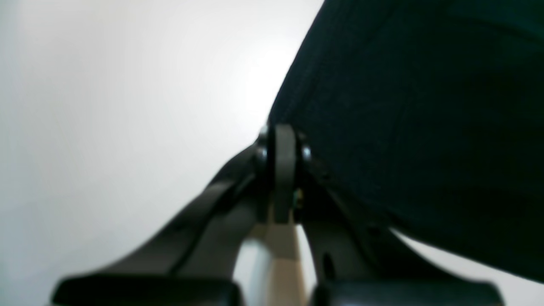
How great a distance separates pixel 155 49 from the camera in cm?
13.3

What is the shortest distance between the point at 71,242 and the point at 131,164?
4.5 centimetres

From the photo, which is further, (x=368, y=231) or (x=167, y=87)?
(x=167, y=87)

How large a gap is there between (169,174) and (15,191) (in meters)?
0.074

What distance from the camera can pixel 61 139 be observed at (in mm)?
118

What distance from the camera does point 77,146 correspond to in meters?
0.119

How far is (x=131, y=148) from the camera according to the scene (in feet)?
0.398

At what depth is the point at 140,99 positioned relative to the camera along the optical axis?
0.127 m

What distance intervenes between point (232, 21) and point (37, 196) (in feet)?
0.458

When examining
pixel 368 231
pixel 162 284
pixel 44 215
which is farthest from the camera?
pixel 44 215

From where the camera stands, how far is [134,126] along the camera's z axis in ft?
0.405

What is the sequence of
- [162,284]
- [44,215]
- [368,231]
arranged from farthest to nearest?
[44,215] → [368,231] → [162,284]

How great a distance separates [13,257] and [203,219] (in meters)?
0.115

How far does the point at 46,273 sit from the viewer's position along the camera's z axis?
0.106 metres

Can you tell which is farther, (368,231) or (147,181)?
(147,181)

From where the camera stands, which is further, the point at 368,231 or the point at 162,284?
the point at 368,231

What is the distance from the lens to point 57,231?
110mm

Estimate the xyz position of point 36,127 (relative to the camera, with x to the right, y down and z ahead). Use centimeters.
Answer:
(-12.5, -1.5, 11.8)

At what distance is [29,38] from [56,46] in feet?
0.055

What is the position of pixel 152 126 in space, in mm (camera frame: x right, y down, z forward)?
(-67, -16, 124)

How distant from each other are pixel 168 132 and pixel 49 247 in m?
0.077

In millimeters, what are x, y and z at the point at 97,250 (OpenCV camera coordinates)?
(-86, 46, 110)

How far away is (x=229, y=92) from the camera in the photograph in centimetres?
13.3
